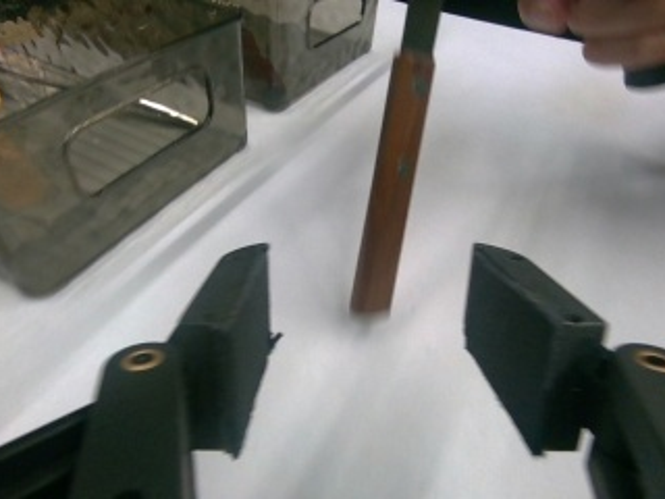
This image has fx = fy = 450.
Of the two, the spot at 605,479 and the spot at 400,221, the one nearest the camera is the spot at 605,479.
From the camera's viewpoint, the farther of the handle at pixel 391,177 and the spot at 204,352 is the handle at pixel 391,177.
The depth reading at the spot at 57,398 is 0.160 m.
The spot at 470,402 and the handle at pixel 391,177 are 0.091 m apart.
